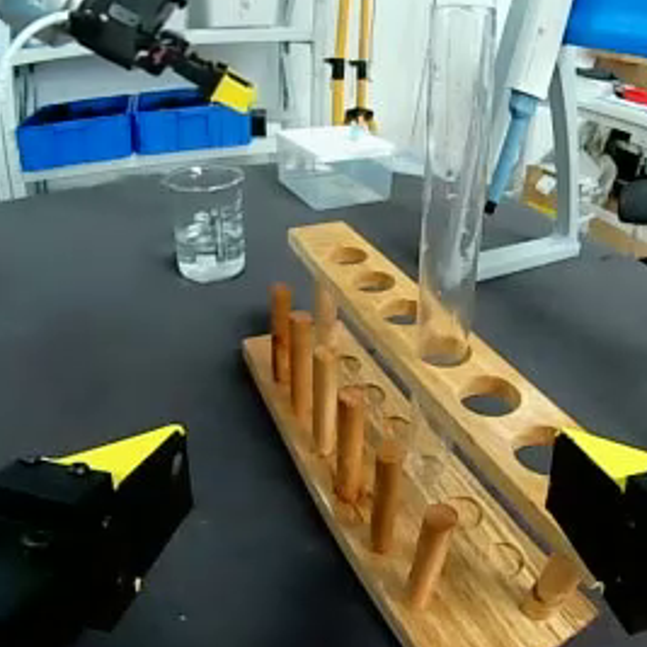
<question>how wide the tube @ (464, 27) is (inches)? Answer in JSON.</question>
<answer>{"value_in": 0.8}</answer>
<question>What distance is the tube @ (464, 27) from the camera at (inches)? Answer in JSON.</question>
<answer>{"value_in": 5.5}</answer>
